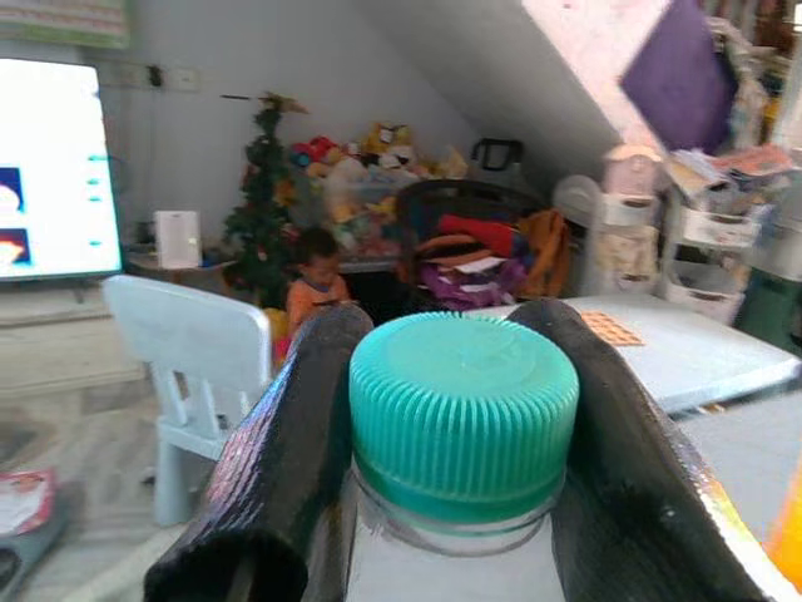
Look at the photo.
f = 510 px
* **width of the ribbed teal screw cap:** 1.1 inches
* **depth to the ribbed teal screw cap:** 2.4 inches
